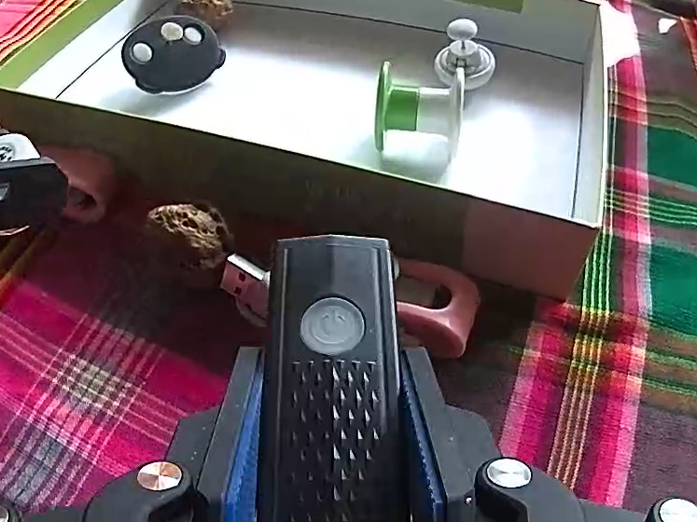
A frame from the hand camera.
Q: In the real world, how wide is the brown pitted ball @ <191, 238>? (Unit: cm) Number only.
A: 2.4
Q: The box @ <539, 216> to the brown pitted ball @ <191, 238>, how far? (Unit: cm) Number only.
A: 9.9
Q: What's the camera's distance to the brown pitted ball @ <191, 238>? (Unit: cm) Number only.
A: 16.5
